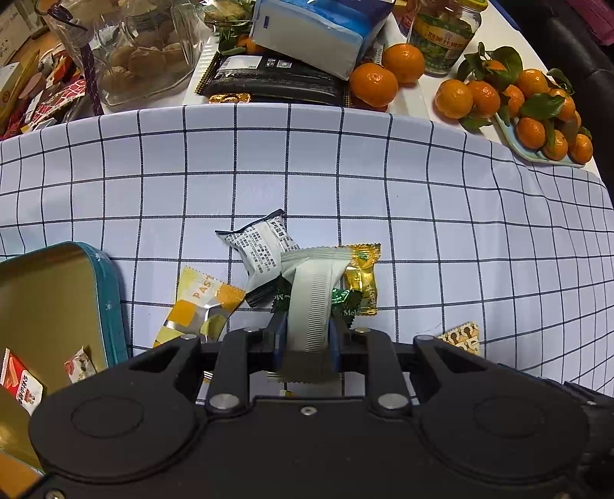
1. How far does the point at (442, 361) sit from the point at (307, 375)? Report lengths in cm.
8.1 centimetres
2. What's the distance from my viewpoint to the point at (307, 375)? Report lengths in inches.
5.5 inches
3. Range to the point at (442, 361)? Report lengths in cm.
7.7 centimetres
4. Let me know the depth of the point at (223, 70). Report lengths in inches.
8.8 inches
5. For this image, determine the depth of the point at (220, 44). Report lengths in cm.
23.0 centimetres
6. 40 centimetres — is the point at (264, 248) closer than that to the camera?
yes
